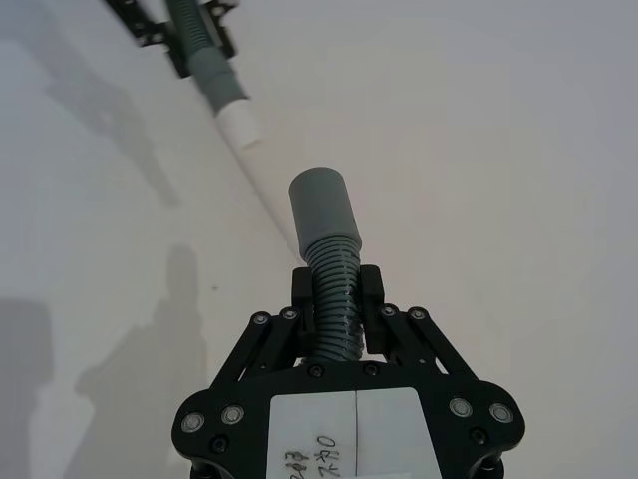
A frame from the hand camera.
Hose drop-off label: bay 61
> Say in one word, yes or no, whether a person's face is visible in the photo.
No
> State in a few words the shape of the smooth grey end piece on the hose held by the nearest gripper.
A cylinder
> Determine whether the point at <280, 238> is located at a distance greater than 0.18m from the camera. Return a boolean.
True
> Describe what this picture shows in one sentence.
A black gripper holds a grey ribbed hose with a smooth end in front of a pale surface, while another gripper holds a similar piece with a white tip at the upper left.
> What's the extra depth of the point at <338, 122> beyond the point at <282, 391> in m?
Around 0.344m
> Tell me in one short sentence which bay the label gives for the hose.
The label gives bay 61 for the hose.
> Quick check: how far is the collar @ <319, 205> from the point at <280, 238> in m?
Around 0.283m
